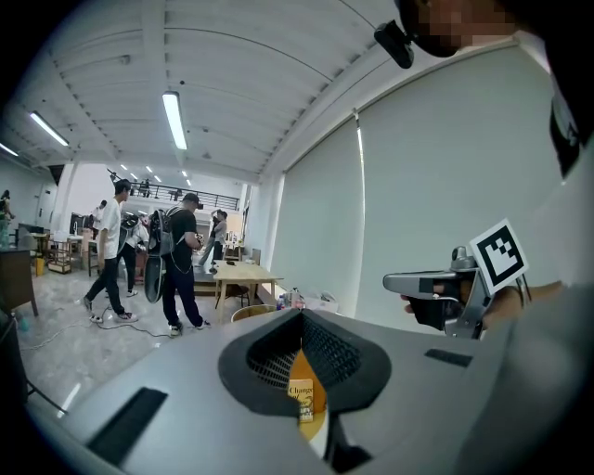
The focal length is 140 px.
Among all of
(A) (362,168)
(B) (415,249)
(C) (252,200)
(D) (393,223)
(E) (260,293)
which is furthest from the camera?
(C) (252,200)

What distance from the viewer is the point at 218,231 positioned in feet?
9.947

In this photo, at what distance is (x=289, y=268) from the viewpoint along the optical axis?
1.985 m

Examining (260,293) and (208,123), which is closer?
(208,123)

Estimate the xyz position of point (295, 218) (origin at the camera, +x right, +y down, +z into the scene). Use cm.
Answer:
(-6.4, -28.8, 196.8)

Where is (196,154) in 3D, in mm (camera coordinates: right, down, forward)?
(-2206, -1798, 2323)

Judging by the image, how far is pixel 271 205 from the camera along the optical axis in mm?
2425

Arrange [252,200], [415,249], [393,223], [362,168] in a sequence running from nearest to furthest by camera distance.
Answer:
[415,249], [393,223], [362,168], [252,200]

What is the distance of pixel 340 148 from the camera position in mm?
1330

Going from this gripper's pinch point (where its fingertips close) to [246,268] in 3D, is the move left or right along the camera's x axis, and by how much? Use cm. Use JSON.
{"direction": "left", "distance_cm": 78.8}

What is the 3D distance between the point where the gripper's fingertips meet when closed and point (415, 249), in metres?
0.920

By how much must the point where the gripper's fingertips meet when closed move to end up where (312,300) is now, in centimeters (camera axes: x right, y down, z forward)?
(11.1, 55.2, 120.8)

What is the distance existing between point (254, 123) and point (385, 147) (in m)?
1.837

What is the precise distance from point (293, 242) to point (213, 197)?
5123 millimetres

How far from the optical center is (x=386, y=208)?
89.7 cm

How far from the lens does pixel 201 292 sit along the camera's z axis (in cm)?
224.7

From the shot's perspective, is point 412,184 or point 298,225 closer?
point 412,184

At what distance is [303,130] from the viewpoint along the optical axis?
5.314ft

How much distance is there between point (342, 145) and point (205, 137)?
2296mm

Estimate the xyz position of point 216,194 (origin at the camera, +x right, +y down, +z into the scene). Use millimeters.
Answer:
(-3468, -1855, 5210)

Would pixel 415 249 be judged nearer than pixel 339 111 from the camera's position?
Yes

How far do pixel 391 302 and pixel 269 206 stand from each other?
224.8 centimetres

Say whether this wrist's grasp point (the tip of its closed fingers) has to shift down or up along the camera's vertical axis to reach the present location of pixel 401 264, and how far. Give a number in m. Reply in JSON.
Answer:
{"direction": "down", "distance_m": 0.114}

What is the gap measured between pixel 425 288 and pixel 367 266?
921mm

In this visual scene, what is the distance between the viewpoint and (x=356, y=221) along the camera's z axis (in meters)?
1.122

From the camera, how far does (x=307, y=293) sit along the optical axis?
1.581 metres

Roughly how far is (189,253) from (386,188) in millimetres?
1807
